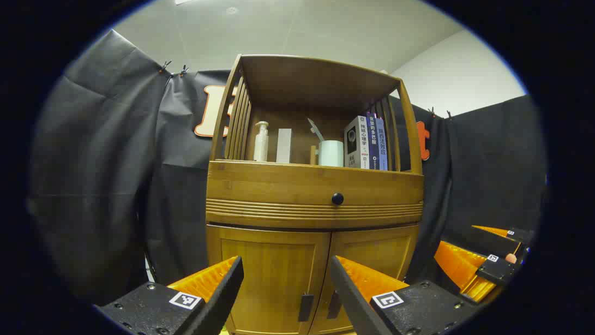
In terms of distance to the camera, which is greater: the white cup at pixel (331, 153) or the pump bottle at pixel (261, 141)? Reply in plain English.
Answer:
The pump bottle is farther.
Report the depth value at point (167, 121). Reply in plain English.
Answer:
About 68 centimeters.
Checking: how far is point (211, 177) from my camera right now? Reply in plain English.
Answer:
About 33 centimeters from the camera.
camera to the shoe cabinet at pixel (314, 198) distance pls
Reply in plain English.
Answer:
It's roughly 35 centimeters from the lens.
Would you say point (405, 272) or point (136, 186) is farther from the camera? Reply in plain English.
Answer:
Point (136, 186) lies farther out.
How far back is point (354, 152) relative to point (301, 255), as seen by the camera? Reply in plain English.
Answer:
Something like 31 centimeters.
